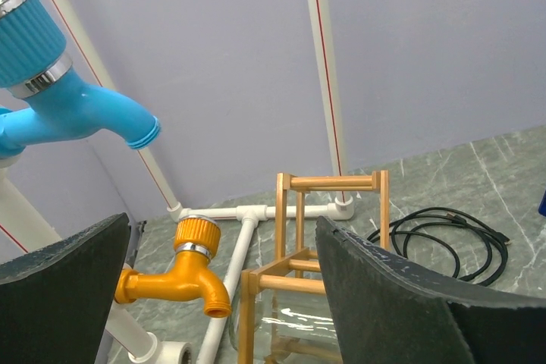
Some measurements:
Query: Would a person carrying the blue tap at pixel x=2, y=33 over to the orange tap at pixel x=189, y=282 have to move it toward the right or the left side of the photo?
A: left
B: right
Result: B
Query: The orange tap at pixel x=189, y=282 doesn't move, so does the blue tap at pixel x=2, y=33 have to travel farther from the camera or closer to the camera to get to it?
A: farther
B: closer
Result: A
Query: In this photo, which way must the orange tap at pixel x=189, y=282 travel vertically to reach the blue tap at pixel x=2, y=33: up or down?
A: up
B: down
Result: A
